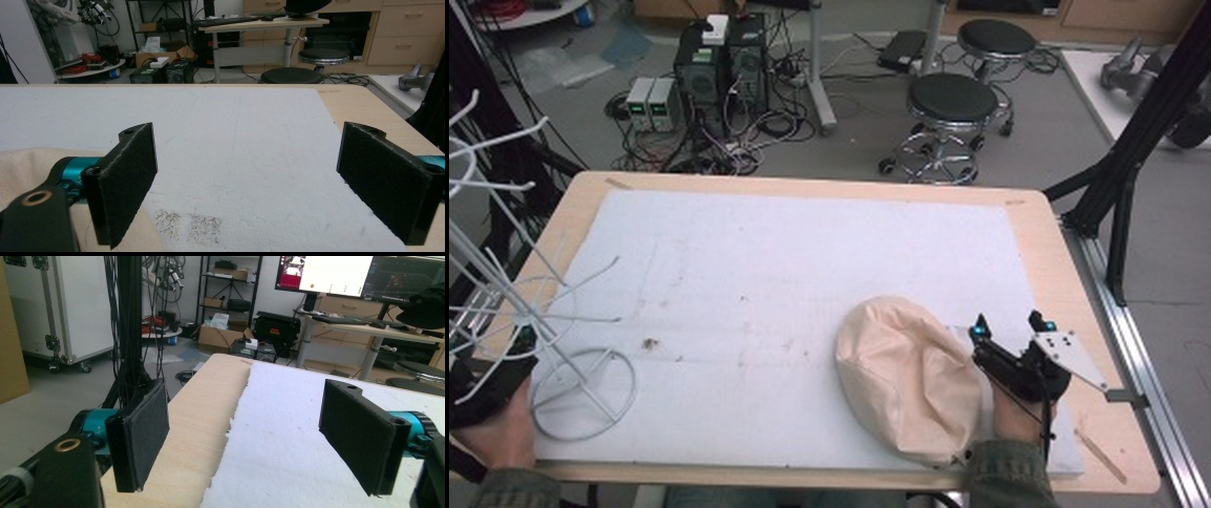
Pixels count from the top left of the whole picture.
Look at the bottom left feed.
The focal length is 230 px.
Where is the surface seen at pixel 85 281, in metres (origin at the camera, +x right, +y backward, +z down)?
(-1.032, -1.700, -0.755)

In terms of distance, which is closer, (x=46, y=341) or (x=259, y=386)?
(x=259, y=386)

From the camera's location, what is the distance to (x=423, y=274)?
1.565 m

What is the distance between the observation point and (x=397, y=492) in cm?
19.8

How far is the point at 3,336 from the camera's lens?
128.3 centimetres

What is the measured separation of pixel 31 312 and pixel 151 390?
2.099 metres

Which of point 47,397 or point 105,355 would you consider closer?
point 47,397

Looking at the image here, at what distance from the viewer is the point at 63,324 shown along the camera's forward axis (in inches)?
64.37

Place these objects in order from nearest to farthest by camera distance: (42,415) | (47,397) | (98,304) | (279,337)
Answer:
(42,415), (47,397), (98,304), (279,337)

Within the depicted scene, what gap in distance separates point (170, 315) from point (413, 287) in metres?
2.655

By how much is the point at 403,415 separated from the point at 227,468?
0.149 m

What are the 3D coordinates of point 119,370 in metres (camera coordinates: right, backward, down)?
(-0.510, -1.130, -0.055)

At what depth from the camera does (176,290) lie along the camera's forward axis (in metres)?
3.099

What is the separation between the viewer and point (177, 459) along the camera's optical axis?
224 mm

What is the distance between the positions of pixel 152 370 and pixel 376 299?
6.214ft

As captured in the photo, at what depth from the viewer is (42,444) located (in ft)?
3.831

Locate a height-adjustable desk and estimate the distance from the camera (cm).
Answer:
(367, 327), 151.0 cm

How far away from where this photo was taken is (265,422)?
27.5 cm
